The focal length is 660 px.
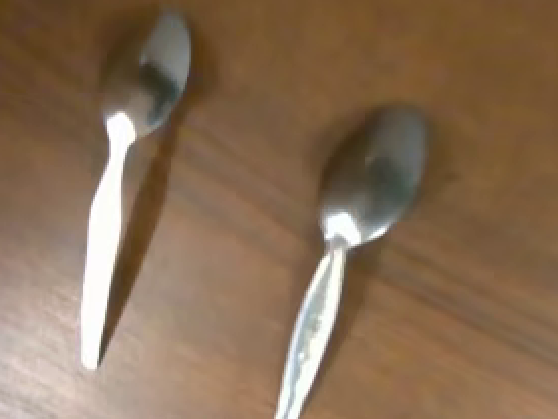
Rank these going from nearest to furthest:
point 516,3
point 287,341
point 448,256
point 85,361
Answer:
point 516,3
point 448,256
point 287,341
point 85,361

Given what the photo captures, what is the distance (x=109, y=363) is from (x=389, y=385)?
0.11 metres

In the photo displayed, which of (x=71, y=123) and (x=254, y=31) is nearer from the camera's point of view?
(x=254, y=31)

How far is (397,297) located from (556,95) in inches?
3.16

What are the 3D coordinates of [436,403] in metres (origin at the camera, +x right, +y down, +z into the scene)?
(0.054, 0.067, 0.218)

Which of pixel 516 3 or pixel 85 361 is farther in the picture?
pixel 85 361

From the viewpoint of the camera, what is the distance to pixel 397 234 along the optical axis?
0.21m

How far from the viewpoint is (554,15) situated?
0.591 feet

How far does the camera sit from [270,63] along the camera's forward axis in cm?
21.1

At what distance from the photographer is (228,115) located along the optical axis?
0.22 m

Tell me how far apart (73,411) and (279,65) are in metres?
0.17

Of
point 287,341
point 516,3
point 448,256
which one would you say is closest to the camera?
point 516,3

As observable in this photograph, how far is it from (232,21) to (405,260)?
0.09m

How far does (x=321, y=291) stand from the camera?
217 mm

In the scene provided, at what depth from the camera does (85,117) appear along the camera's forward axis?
239 mm

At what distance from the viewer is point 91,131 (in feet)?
0.79

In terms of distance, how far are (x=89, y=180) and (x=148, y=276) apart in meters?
0.04

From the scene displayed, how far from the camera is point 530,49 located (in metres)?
0.18

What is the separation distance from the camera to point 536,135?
0.19 metres

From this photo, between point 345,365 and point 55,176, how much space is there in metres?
0.12

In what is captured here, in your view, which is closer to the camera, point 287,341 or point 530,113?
point 530,113

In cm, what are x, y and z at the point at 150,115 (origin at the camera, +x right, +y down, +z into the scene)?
(-3.9, -2.9, 21.4)

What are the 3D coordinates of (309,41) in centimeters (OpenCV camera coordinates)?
(1.0, -5.1, 20.5)
